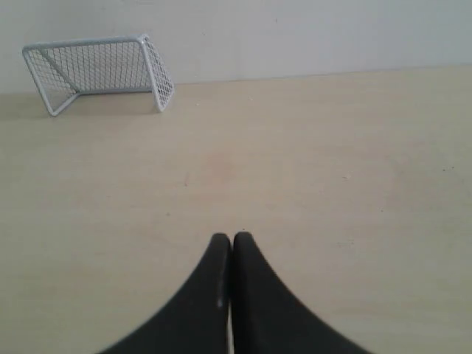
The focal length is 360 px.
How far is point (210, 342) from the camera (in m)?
0.061
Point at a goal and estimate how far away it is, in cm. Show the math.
Pixel: (99, 70)
Endpoints: (34, 82), (167, 72)
Size in the image = sqrt((167 - 34)**2 + (82 - 72)**2) = 133 px
Physical size ~ 20.9 cm
Distance from the camera = focal length * physical size / size in the image = 360 * 20.9 / 133 = 56.6 cm
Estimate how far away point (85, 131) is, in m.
0.558
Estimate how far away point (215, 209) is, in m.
0.378
